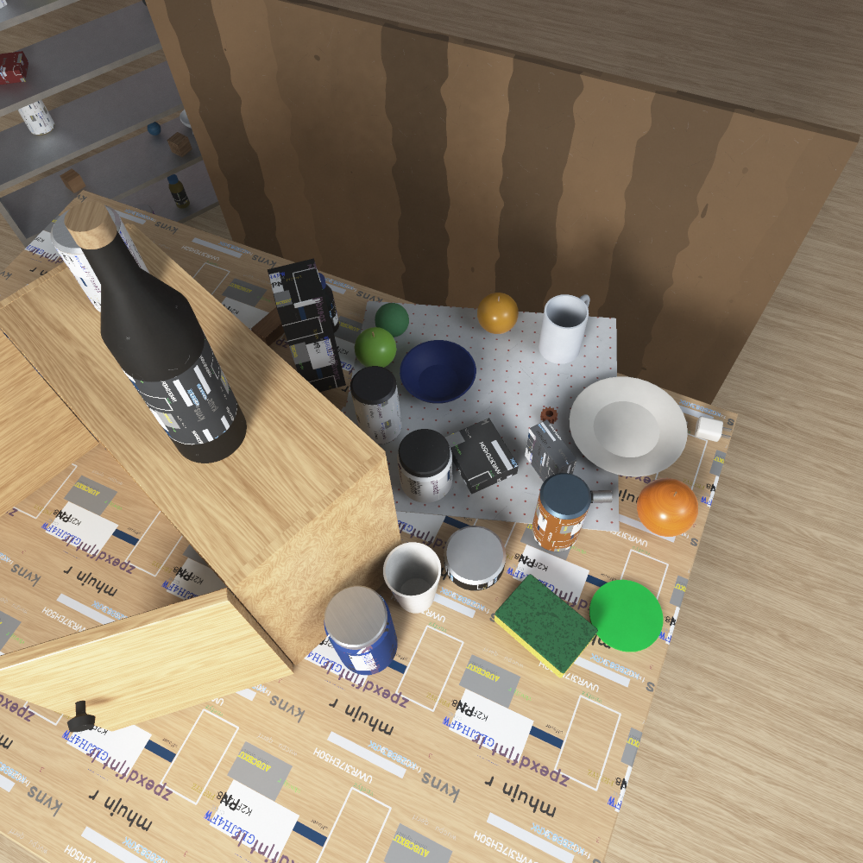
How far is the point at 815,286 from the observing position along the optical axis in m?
2.085

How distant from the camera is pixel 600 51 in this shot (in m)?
2.670

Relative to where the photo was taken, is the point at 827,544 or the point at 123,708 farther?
the point at 827,544

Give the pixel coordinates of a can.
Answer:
(560, 511)

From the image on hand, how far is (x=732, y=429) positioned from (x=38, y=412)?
3.318 feet

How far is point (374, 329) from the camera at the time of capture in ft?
3.802

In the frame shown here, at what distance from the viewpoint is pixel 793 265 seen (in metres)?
2.127

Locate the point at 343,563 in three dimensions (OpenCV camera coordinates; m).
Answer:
(-0.102, 0.154, 0.852)

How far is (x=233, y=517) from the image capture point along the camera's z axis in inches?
28.41

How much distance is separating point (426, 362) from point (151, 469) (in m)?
0.538

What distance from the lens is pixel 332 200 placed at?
5.458 ft

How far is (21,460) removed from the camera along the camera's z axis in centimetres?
104.0

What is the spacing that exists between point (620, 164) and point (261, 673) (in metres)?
0.997

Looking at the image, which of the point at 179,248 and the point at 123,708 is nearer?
the point at 123,708

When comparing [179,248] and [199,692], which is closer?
[199,692]

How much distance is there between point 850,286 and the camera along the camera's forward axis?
2082 mm

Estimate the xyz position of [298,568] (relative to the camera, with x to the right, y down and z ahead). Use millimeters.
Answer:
(-140, 144, 765)

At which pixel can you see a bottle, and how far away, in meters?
(159, 343), 0.591 meters

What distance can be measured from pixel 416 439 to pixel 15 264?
2.847ft
